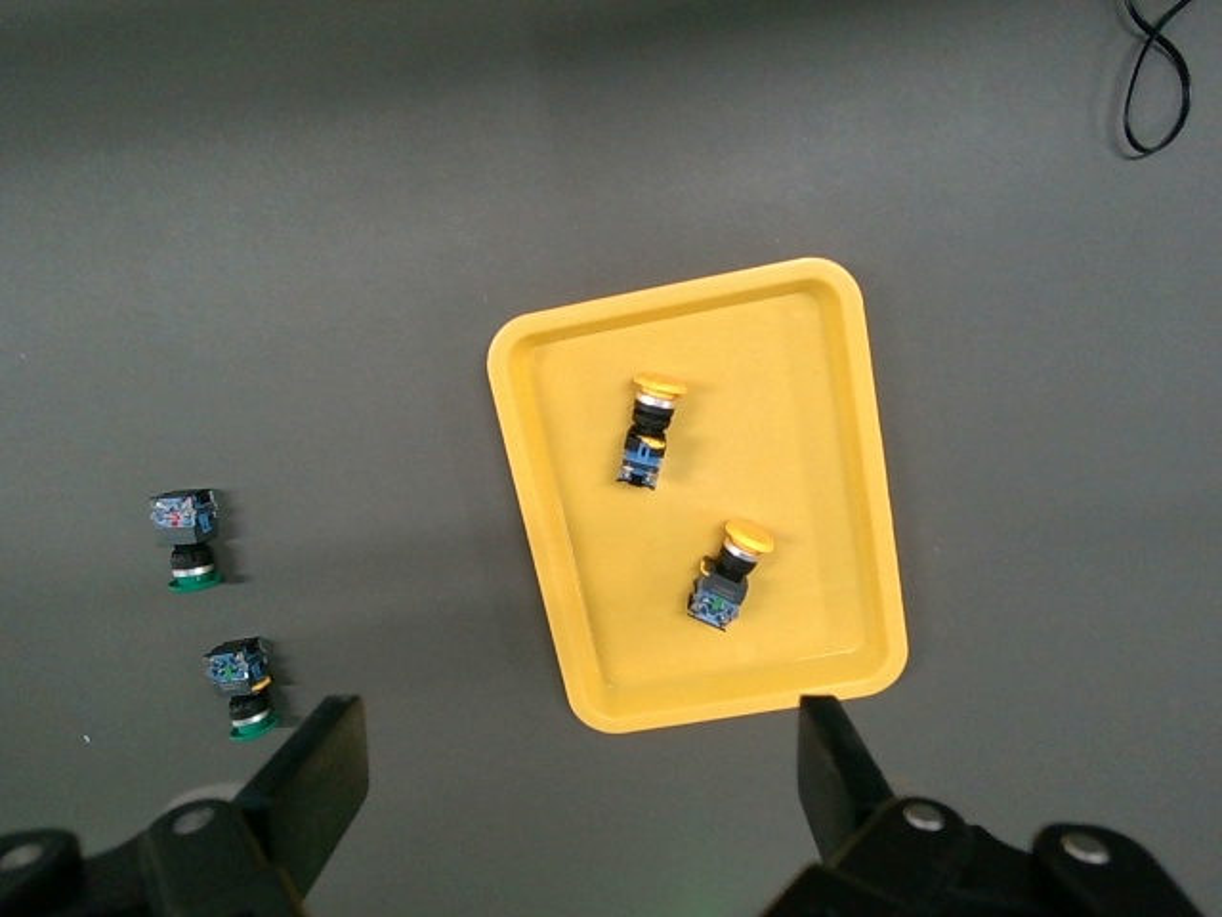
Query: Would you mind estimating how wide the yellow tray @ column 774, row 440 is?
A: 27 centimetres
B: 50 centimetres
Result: A
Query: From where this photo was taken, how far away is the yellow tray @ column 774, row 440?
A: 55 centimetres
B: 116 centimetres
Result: A
